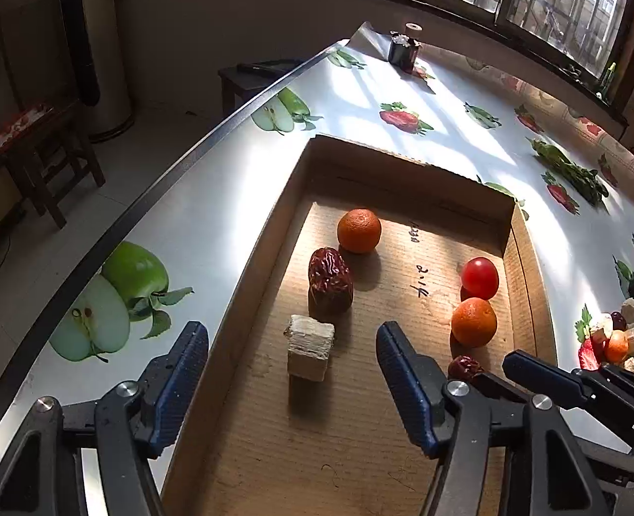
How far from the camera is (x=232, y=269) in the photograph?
20.1cm

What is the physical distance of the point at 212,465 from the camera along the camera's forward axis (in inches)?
5.03

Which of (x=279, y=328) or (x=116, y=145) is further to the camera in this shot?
(x=116, y=145)

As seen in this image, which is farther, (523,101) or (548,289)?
(523,101)

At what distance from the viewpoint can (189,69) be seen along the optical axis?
1.309 meters

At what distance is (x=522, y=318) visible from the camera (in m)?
0.199

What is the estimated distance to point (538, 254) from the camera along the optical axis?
0.850 ft

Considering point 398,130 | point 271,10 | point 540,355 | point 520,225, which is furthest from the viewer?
point 271,10

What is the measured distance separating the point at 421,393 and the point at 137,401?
0.260ft

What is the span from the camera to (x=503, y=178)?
1.072 ft

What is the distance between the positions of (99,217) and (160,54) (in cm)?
95.8

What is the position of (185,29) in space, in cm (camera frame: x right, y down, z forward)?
(-63.2, -113.4, 112.8)

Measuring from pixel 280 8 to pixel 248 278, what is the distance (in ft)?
4.421

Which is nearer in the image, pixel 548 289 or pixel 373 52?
pixel 548 289

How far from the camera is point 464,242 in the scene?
246 mm

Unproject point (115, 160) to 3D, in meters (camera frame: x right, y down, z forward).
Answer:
(-1.039, -0.502, 1.303)

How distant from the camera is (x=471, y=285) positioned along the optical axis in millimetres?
202

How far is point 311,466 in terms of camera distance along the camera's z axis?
0.136m

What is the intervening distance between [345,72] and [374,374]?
442 millimetres

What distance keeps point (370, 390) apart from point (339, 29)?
131.3 centimetres

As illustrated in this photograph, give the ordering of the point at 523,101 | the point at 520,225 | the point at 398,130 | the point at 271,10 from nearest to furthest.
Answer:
the point at 520,225
the point at 398,130
the point at 523,101
the point at 271,10

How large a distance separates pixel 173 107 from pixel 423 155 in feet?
5.646

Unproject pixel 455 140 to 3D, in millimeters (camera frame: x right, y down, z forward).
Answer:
(185, -151, 358)
